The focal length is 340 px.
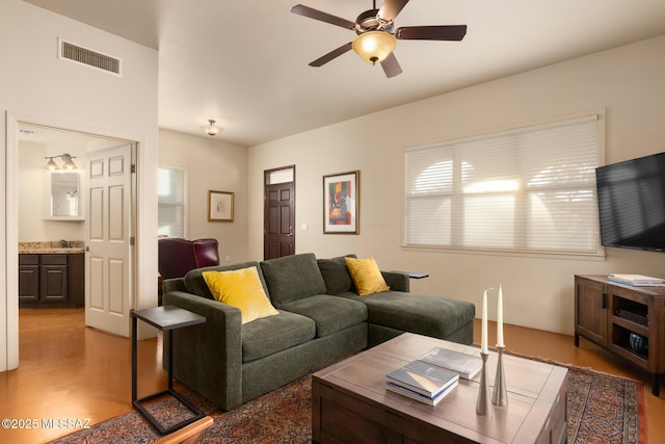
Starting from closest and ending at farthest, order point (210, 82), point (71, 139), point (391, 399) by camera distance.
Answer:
point (391, 399), point (210, 82), point (71, 139)

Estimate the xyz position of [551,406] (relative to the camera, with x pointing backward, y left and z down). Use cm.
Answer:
(-143, -93, 78)

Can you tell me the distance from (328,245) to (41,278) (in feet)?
14.0

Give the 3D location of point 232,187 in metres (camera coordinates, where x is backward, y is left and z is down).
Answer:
(-7.13, 2.12, -0.73)

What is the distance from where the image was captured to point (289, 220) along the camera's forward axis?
6.64 metres

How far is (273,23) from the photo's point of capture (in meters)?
2.98

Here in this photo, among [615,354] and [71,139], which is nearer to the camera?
[615,354]

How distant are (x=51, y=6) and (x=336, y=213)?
13.7 ft

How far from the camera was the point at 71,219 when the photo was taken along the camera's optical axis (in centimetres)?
549

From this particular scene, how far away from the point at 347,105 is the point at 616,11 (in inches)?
120

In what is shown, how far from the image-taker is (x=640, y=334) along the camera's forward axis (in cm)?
249

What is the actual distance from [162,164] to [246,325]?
4.71 m

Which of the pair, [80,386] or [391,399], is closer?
[391,399]

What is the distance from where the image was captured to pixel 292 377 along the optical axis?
2.46 metres

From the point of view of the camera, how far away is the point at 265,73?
3.95 meters

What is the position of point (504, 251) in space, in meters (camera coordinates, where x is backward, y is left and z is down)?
(-4.02, -2.05, 0.35)

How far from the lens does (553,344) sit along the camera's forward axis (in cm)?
334

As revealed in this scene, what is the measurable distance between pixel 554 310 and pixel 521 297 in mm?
337

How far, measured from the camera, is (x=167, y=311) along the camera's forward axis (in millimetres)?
2270

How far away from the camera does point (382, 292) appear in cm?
359

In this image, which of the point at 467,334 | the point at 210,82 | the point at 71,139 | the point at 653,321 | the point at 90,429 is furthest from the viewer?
the point at 71,139

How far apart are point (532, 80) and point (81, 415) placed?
5.03 meters

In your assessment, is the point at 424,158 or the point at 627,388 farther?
the point at 424,158
